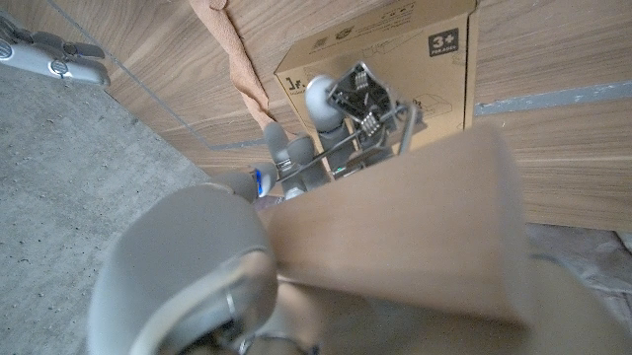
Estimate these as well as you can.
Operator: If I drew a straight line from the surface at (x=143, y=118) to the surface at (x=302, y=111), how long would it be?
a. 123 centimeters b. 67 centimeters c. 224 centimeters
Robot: b. 67 centimeters
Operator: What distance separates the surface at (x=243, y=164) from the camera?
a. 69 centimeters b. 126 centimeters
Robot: a. 69 centimeters
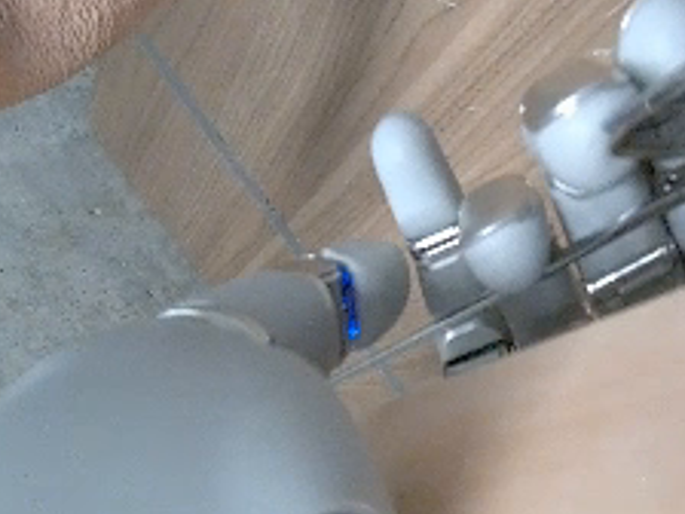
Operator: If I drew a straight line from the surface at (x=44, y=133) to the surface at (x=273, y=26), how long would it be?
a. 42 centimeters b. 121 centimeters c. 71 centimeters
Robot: a. 42 centimeters
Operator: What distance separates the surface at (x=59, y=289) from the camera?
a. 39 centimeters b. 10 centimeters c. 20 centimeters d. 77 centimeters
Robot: d. 77 centimeters
